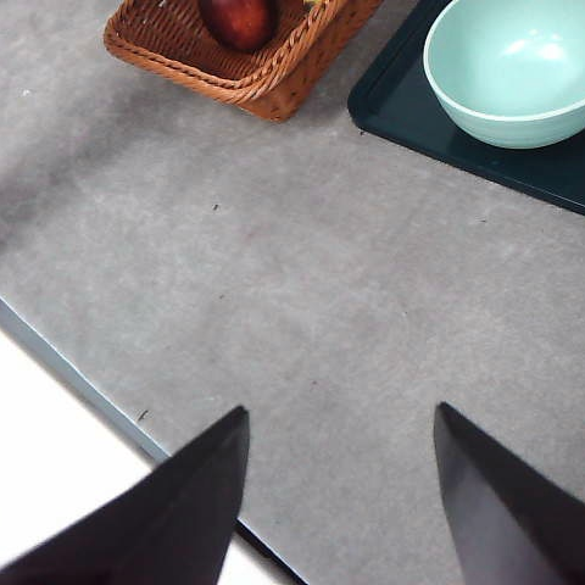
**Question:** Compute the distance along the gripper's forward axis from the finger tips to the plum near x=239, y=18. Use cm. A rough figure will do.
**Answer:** 37 centimeters

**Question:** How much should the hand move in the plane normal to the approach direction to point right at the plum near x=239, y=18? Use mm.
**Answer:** left: 77 millimeters and up: 114 millimeters

